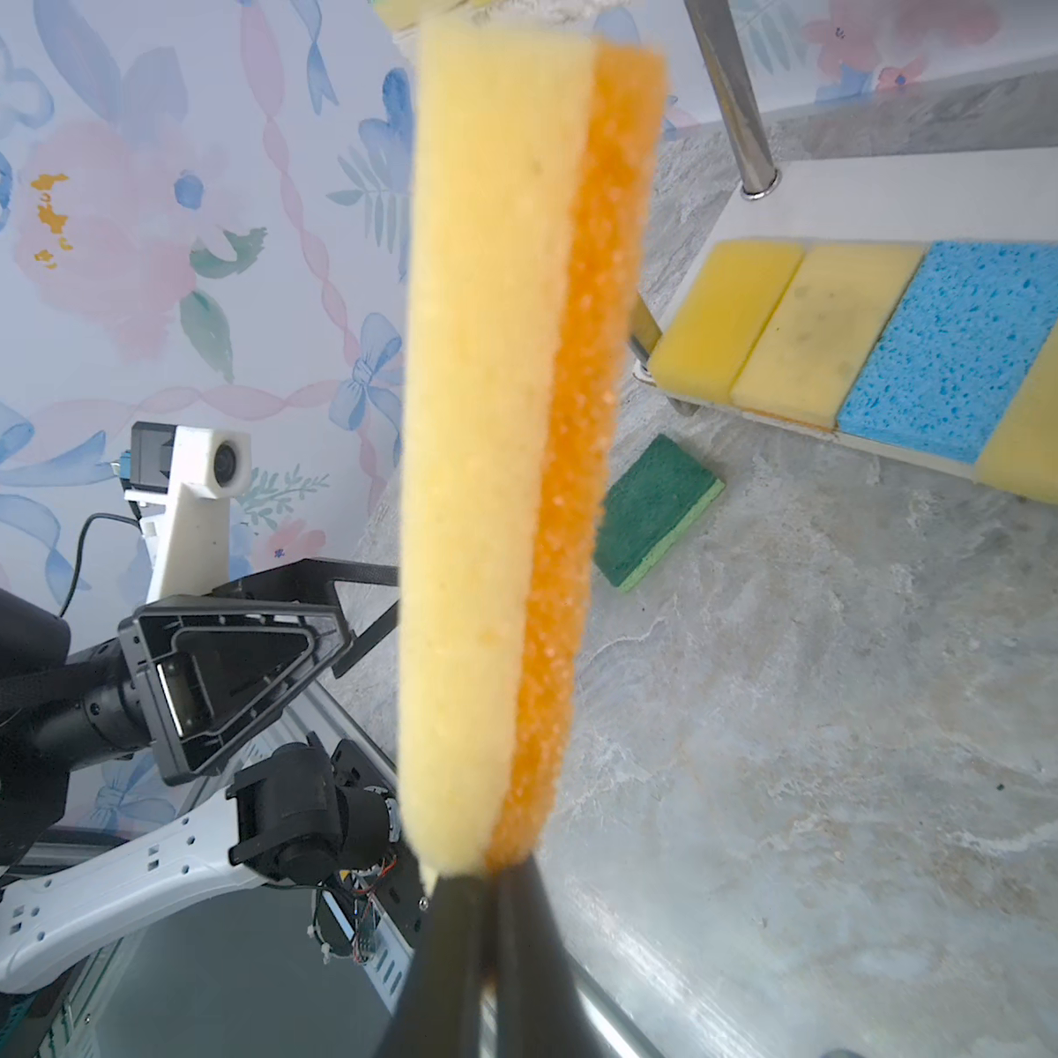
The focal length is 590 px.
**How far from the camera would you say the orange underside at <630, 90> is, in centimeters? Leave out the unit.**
5.4

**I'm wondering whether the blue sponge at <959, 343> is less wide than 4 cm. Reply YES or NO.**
NO

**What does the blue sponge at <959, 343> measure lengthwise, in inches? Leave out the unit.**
4.9

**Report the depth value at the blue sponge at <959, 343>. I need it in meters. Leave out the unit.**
0.335

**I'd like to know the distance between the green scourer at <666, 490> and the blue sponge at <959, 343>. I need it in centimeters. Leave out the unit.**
20.7

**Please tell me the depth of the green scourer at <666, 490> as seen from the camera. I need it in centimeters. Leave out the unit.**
48.8

